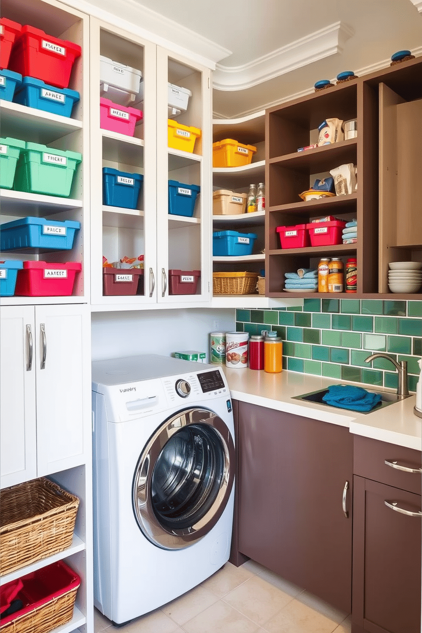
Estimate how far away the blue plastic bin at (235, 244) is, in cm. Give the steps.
Edges: (212, 237), (257, 237)
Physical span ≈ 26.1 cm
Span in pixels = 257 − 212 = 45 px
Focal length ≈ 460 px
Depth = focal length × physical span ÷ span in pixels = 460 × 26.1 ÷ 45 = 266.8 cm
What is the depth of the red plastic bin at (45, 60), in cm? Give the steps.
Edges: (12, 45), (72, 68)
Physical span ≈ 25.0 cm
Span in pixels = √((72 − 12)² + (68 − 45)²) = 64 px
Depth = focal length × physical span ÷ span in pixels = 460 × 25.0 ÷ 64 = 179.7 cm
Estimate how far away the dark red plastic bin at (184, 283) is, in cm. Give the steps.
Edges: (168, 276), (200, 276)
Physical span ≈ 16.5 cm
Span in pixels = 200 − 168 = 32 px
Depth = focal length × physical span ÷ span in pixels = 460 × 16.5 ÷ 32 = 237.2 cm
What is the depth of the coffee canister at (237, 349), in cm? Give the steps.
Edges: (237, 331), (237, 368)
Physical span ≈ 23.2 cm
Span in pixels = 368 − 331 = 37 px
Depth = focal length × physical span ÷ span in pixels = 460 × 23.2 ÷ 37 = 288.4 cm
